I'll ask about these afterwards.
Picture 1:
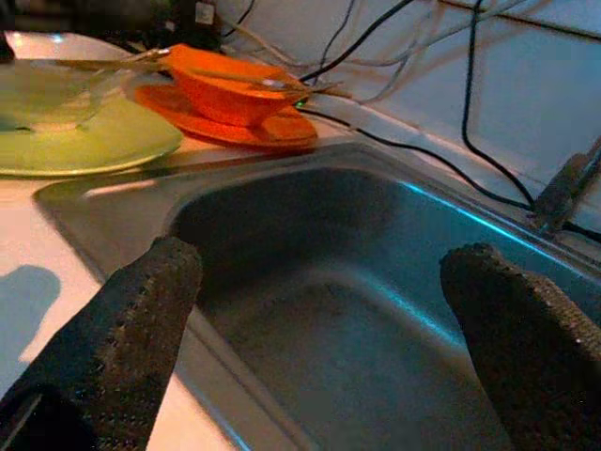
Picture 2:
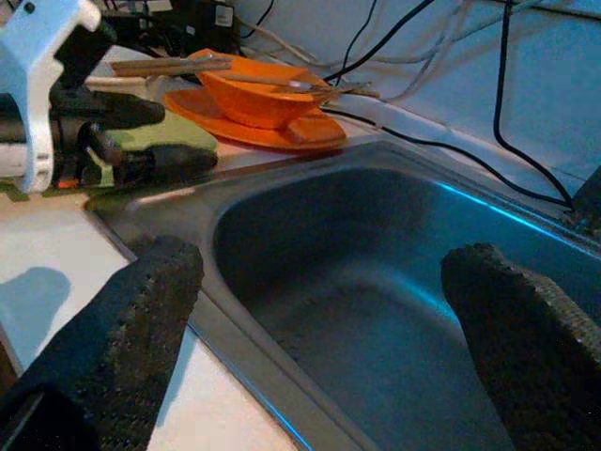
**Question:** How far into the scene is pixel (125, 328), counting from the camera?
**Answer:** Around 63 mm.

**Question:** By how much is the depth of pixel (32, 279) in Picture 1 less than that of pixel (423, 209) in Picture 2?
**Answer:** 276 mm.

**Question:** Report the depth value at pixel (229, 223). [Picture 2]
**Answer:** Around 301 mm.

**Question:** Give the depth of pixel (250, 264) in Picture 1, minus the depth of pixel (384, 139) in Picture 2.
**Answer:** -125 mm.

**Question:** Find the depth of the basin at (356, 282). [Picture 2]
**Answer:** Around 499 mm.

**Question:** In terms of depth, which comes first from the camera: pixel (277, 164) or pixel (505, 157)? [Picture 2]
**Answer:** Pixel (277, 164).

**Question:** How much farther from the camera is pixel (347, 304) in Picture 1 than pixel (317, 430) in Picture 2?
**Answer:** 329 mm.

